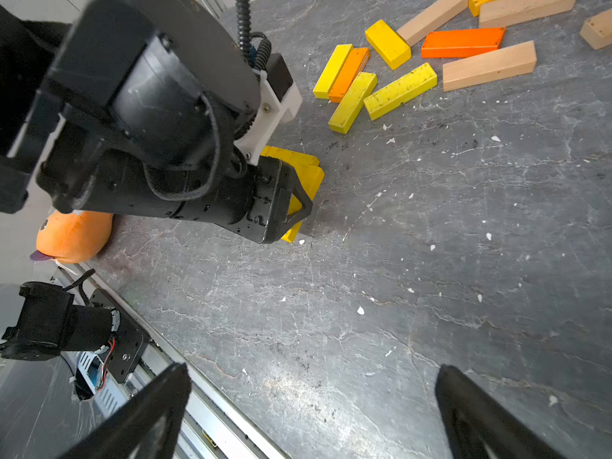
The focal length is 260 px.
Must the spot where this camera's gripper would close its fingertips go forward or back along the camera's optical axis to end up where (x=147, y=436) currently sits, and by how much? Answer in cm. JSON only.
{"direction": "back", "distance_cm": 2.8}

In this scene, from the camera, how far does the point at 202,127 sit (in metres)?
0.11

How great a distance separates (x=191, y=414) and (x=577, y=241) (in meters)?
0.44

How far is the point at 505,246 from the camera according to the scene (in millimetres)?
233

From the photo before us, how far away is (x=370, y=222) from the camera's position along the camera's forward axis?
0.30m

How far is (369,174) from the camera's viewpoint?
326mm

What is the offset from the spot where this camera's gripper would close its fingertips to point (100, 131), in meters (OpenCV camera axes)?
(-0.088, -0.088, 0.014)

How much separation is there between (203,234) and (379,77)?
35.5 cm

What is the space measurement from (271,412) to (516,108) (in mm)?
407

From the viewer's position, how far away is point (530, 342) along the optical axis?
0.20 metres

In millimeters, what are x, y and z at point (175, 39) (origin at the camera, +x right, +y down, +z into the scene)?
(-49, -67, 100)

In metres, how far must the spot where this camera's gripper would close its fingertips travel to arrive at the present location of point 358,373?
0.18

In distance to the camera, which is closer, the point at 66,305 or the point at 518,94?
the point at 518,94

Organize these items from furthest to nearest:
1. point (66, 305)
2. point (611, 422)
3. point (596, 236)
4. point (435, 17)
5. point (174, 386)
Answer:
point (66, 305) → point (435, 17) → point (596, 236) → point (611, 422) → point (174, 386)

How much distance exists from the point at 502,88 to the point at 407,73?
121 millimetres

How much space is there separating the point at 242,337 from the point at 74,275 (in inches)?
19.01

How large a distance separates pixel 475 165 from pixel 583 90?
0.388ft

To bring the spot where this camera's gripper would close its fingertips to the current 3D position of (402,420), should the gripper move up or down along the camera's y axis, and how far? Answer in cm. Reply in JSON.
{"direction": "down", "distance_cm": 10.7}

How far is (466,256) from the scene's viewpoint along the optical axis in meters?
0.24

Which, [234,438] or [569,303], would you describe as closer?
[569,303]

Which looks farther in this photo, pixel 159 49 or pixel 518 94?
pixel 518 94

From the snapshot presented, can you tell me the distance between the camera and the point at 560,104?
252 millimetres

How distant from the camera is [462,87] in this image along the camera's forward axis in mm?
306

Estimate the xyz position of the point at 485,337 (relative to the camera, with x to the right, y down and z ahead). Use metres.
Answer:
(0.157, 0.088, 0.218)

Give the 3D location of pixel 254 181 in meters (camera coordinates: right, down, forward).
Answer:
(-0.043, -0.038, 0.220)

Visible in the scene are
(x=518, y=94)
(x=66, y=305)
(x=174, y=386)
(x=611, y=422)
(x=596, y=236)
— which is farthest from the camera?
(x=66, y=305)

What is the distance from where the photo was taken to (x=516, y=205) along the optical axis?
24.0cm
